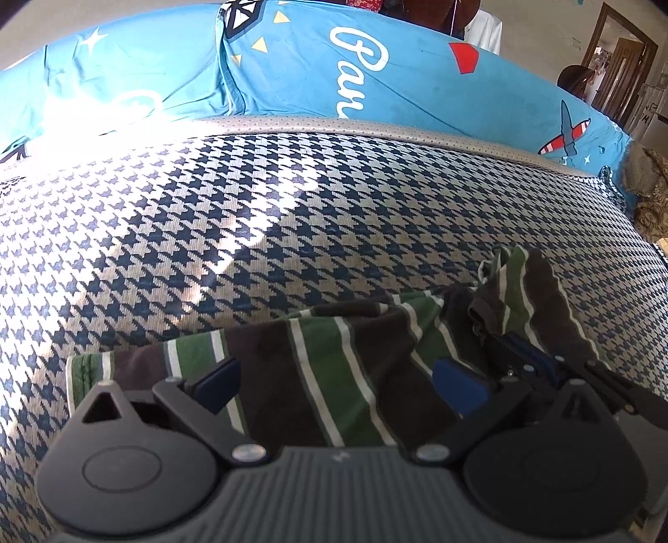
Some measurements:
Query: How far back from the lens is pixel (x=118, y=324)? (in inches)
Result: 6.9 inches
Query: Estimate how far from the lens pixel (x=236, y=309) is. (in inches)
Result: 7.9 inches
Query: How far into the scene is pixel (x=128, y=264), counting from the camera? (in inches)
Result: 7.9 inches
Query: I'd like to know how much farther pixel (x=377, y=94) is than pixel (x=540, y=304) from where the camera is. (in inches)
Result: 6.6 inches
Query: Please report the distance between the lens and pixel (x=571, y=232). (in inches)
Result: 13.8 inches
Query: How far is pixel (x=106, y=369) from me, looking through this camera? (in inches)
Result: 5.6 inches
Query: Estimate the real-world distance between pixel (x=106, y=369) and pixel (x=128, y=264). (in inches)
Result: 3.6 inches
